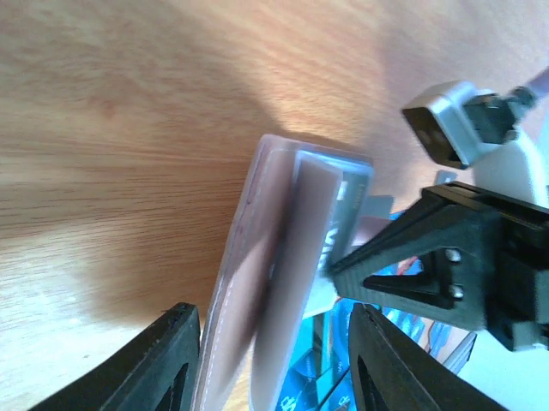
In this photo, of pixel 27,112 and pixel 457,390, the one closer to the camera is pixel 457,390.
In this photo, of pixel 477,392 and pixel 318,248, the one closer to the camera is pixel 477,392.
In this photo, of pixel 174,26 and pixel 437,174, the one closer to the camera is pixel 174,26.
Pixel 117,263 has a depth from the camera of 0.118 meters.
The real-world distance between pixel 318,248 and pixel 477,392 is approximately 0.082 meters.
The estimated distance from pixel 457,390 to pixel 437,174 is 0.296 meters.
